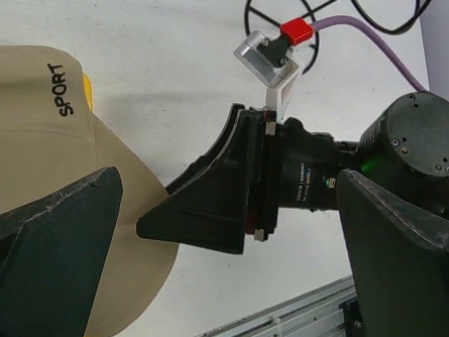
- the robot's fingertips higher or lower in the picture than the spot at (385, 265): higher
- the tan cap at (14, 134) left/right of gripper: left
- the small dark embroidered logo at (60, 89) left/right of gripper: left
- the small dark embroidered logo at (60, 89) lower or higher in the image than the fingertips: higher
